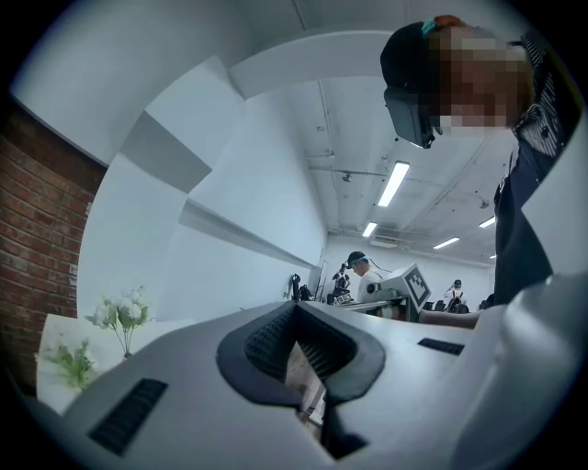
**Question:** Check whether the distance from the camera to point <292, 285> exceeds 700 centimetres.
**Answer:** No

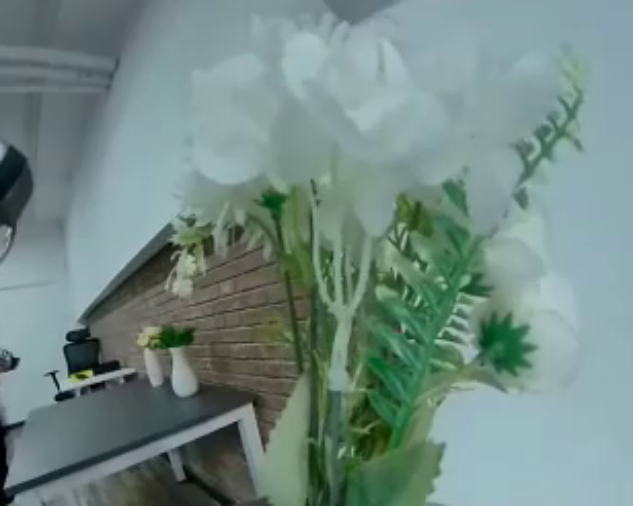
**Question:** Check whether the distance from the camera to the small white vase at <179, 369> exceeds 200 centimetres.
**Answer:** No

